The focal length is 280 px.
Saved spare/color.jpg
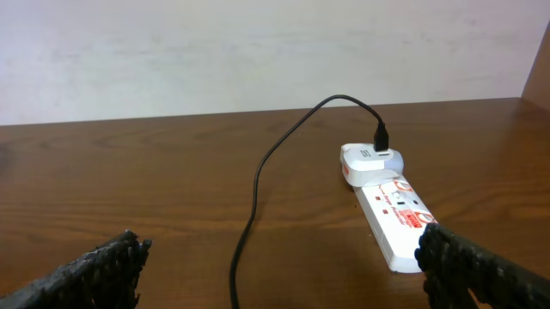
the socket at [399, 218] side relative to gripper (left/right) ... Right.
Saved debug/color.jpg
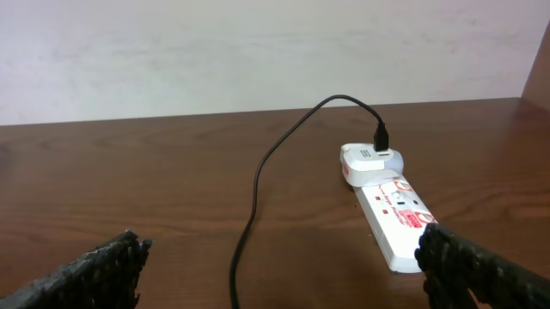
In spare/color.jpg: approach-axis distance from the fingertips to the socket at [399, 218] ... 164 millimetres.
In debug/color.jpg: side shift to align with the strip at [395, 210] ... 131 millimetres to the right.
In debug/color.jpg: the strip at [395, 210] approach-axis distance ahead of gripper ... 175 millimetres.
